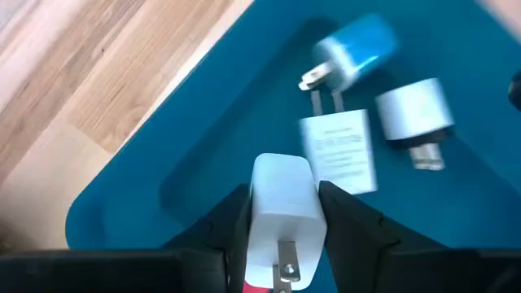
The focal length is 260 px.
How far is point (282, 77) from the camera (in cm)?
17.2
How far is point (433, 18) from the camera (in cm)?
12.4
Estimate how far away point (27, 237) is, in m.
0.17
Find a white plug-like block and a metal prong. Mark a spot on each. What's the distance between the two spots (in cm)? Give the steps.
White plug-like block: at (281, 204), depth: about 9.0 cm
Metal prong: at (285, 273), depth: about 8.2 cm
Offset across the image: about 2.0 cm
Depth offset = 9.0 - 8.2 = 0.8 cm
Straight-line distance = sqrt(offset across the image^2 + depth offset^2) = sqrt(2.0^2 + 0.8^2) = 2.2 cm
